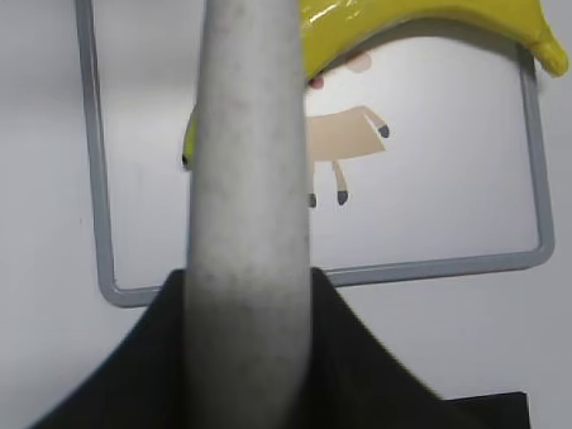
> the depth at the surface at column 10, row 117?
The surface at column 10, row 117 sits about 0.292 m away.
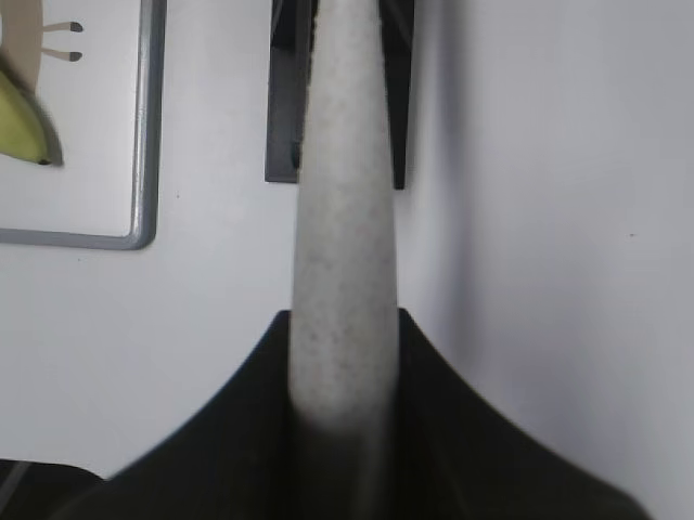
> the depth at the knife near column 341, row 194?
The knife near column 341, row 194 sits about 0.086 m away.
